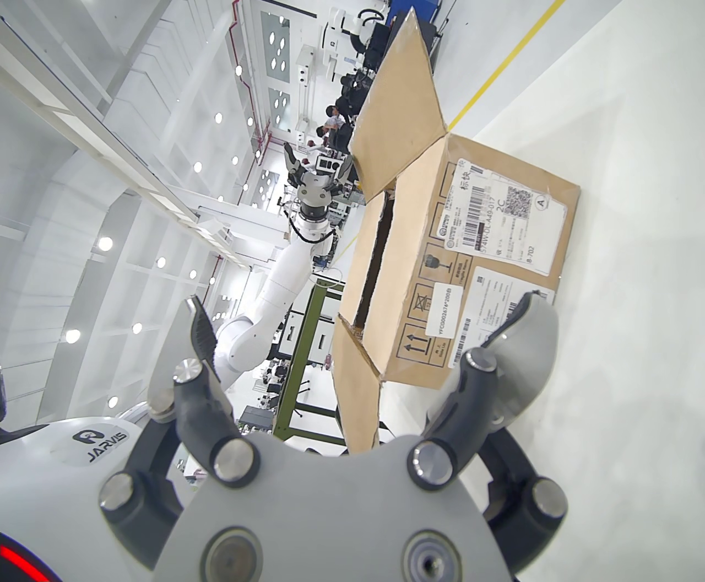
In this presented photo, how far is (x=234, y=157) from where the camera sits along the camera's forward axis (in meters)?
6.977

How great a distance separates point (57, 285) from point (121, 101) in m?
3.044

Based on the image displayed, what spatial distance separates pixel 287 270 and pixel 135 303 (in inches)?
236.42

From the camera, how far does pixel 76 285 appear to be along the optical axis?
13.227 ft

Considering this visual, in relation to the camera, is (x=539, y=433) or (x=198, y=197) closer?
(x=539, y=433)

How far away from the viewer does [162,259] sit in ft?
18.790

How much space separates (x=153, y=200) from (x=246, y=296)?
3.352 m

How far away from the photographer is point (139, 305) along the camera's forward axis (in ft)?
16.965

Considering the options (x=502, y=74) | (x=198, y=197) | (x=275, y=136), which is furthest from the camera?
(x=275, y=136)

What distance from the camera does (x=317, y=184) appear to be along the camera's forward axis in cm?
53.6

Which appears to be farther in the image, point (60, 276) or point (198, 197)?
point (198, 197)

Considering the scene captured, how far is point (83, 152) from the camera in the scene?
3.810m

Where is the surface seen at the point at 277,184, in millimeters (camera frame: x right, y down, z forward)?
(-1772, -2482, 7134)

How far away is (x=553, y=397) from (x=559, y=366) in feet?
0.097

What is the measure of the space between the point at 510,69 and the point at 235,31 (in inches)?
262.93

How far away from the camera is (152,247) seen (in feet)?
17.646

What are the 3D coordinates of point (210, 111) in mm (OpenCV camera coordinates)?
(-2933, -3629, 5677)

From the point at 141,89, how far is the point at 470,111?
5.194 metres

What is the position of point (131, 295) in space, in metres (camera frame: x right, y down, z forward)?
(-4.116, 0.395, 4.995)

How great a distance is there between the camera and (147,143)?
4.510m

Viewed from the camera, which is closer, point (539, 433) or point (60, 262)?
point (539, 433)

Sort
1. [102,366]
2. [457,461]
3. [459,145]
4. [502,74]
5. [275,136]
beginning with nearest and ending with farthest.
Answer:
1. [457,461]
2. [459,145]
3. [502,74]
4. [102,366]
5. [275,136]

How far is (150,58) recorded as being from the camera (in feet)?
13.511
